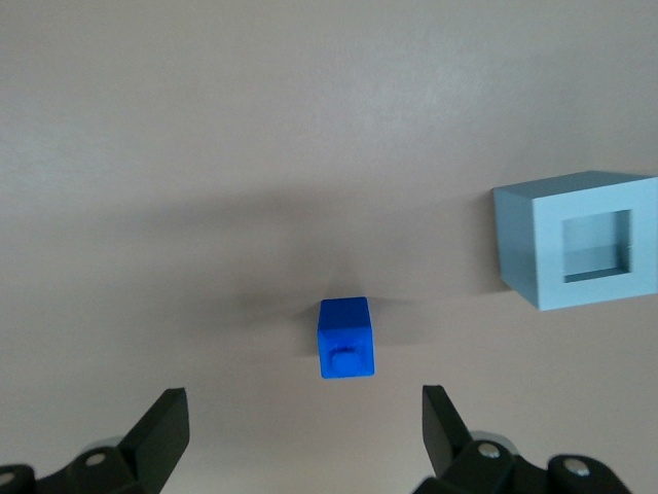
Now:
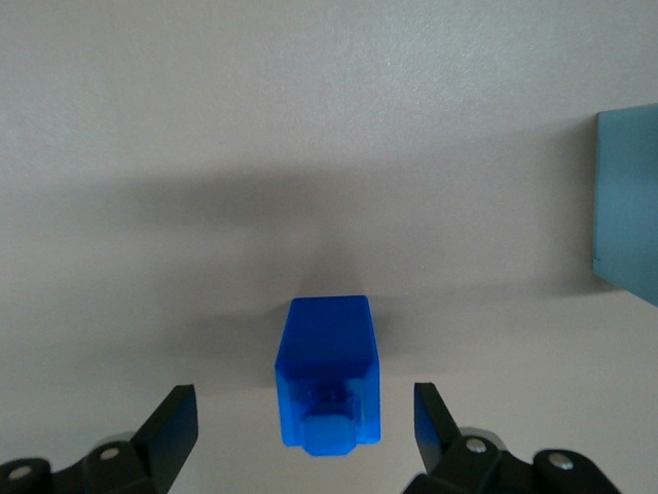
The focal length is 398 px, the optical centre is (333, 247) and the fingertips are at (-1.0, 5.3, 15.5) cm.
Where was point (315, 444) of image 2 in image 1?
[339, 368]
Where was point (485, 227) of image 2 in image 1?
[434, 253]
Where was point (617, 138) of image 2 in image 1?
[506, 203]
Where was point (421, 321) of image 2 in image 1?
[399, 312]
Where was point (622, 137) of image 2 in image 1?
[509, 202]
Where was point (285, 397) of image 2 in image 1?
[323, 348]
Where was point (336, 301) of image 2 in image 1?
[348, 299]
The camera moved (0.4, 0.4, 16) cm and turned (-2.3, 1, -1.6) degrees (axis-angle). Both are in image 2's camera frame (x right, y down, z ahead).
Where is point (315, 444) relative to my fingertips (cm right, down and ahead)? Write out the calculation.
Match in image 1: (339, 368)
Lens distortion: small
With the camera's turn undone = (339, 368) rotated by (2.3, -1, 1.6) degrees = (329, 351)
Disparity in y = 351 - 444 = -93 px
Pixels from centre = 351 - 247 = 104 px
Depth = (focal length * move down - pixels from centre * move ahead) / disparity = (398 * 0.4 - 104 * 16) / (-93) = (159.2 - 1664) / (-93) = -1504.8 / (-93) = 16.2 cm
Right of the camera = (x - centre x) * depth / focal length = (315 - 333) * 16.2 / 398 = -0.7 cm
Down from the camera = (y - centre y) * depth / focal length = (444 - 247) * 16.2 / 398 = 8.0 cm
Offset = (right, down, depth) - fingertips = (-0.7, 8.0, 16.2) - (-1.0, 5.3, 15.5) = (0.3, 2.7, 0.7) cm
Is that point where the fingertips would close? no
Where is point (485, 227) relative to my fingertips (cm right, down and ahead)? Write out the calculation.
Match in image 1: (434, 253)
Lens distortion: small
With the camera's turn undone = (434, 253) rotated by (2.3, -1, 1.6) degrees = (427, 240)
Disparity in x = 427 - 485 = -58 px
Pixels from centre = 427 - 333 = 94 px
Depth = (focal length * move right - pixels from centre * move ahead) / disparity = (398 * 0.4 - 94 * 16) / (-58) = (159.2 - 1504) / (-58) = -1344.8 / (-58) = 23.2 cm
Right of the camera = (x - centre x) * depth / focal length = (485 - 333) * 23.2 / 398 = 8.9 cm
Down from the camera = (y - centre y) * depth / focal length = (227 - 247) * 23.2 / 398 = -1.2 cm
Offset = (right, down, depth) - fingertips = (8.9, -1.2, 23.2) - (-1.0, 5.3, 15.5) = (9.9, -6.5, 7.7) cm
Is that point where the fingertips would close? no
